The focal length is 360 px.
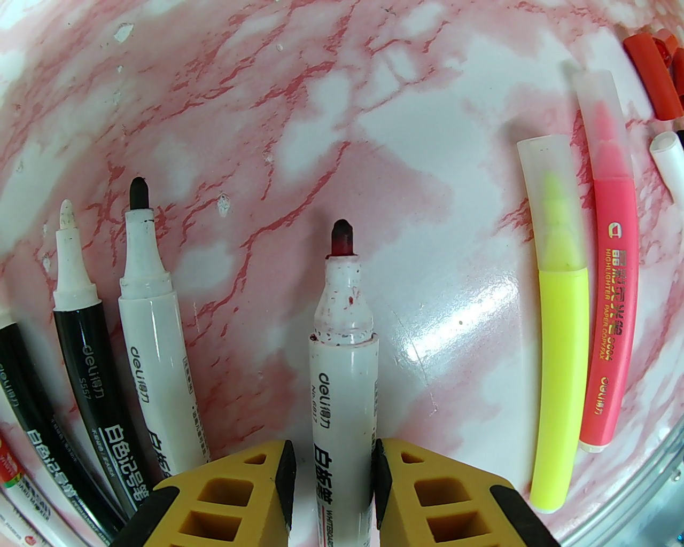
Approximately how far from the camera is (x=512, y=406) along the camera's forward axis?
97 mm

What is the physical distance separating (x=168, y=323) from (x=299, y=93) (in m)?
0.06

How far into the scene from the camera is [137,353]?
0.07m

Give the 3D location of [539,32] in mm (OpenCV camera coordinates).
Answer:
(68, -80, 81)

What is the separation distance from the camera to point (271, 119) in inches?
3.13

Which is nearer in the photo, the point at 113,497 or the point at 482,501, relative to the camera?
the point at 482,501

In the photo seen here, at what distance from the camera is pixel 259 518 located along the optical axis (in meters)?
0.06

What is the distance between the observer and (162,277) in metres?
0.07

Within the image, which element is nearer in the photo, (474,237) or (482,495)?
(482,495)

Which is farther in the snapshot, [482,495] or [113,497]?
[113,497]

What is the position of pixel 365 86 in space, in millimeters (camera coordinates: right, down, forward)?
(8, -46, 80)

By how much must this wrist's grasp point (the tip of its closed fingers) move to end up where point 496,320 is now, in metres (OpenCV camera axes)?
(0.051, -0.033, 0.000)

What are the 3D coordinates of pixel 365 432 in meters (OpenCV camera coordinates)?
(0.008, 0.037, 0.079)

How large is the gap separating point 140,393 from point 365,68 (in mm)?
97

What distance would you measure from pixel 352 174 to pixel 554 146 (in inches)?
2.10

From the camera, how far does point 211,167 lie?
0.08 m

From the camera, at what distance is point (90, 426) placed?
0.07 metres

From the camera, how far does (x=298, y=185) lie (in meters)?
0.08

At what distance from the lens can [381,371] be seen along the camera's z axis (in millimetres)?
91

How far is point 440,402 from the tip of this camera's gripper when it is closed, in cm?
3.7

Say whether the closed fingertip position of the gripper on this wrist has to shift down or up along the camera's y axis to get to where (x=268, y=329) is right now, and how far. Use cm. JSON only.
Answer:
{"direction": "up", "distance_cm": 3.2}

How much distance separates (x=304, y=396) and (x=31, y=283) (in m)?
0.09

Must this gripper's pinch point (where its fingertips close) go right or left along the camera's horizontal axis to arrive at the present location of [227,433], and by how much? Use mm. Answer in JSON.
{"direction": "left", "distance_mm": 24}

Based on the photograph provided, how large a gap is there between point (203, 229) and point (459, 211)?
0.06 m

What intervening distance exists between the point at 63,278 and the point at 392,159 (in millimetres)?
86
